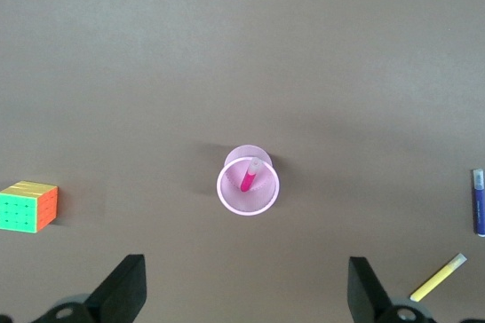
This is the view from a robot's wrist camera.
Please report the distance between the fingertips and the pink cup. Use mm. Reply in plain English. 378 mm, roughly.
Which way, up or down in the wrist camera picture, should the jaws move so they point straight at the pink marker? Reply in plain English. Nudge it up.
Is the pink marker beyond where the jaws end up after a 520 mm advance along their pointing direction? nope
